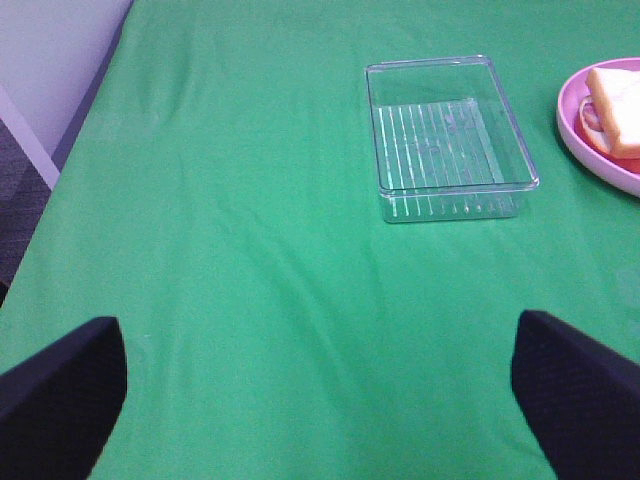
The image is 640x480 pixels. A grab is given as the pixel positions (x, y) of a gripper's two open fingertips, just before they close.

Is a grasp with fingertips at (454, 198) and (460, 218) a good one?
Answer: Yes

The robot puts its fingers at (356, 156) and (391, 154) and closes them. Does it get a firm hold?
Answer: Yes

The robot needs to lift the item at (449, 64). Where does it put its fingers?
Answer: [[466, 113], [524, 117]]

